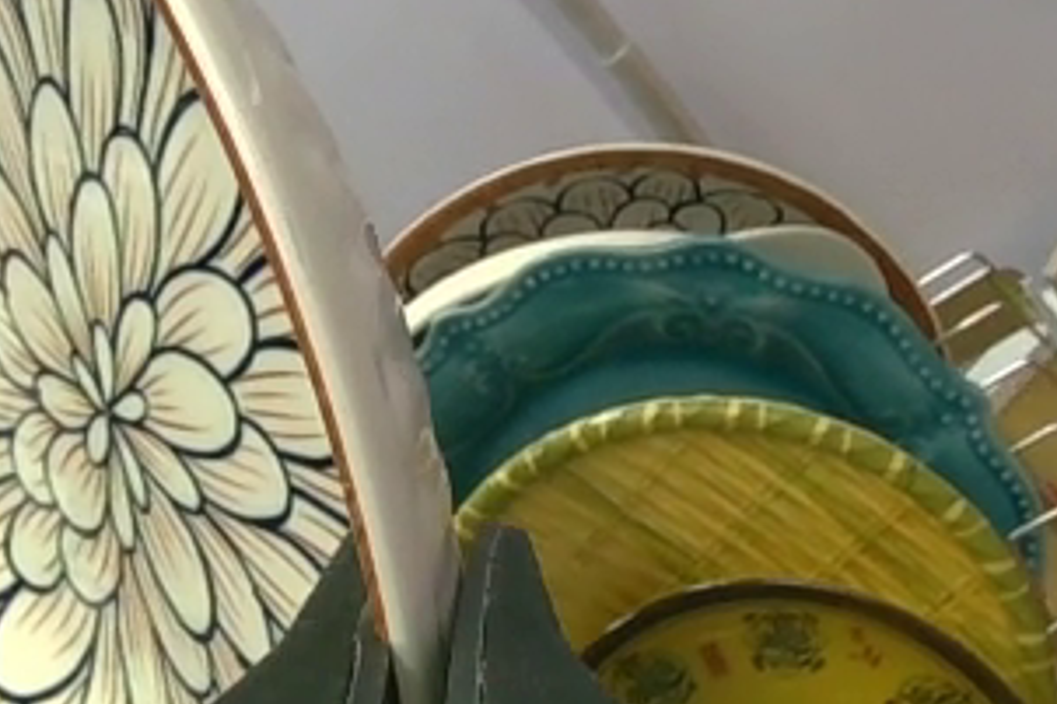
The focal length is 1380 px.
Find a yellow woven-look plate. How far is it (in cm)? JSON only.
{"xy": [645, 502], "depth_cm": 37.8}
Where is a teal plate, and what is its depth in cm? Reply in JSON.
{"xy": [600, 327], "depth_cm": 37.8}
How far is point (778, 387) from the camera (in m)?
0.375
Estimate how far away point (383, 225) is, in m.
0.856
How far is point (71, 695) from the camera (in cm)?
23.2
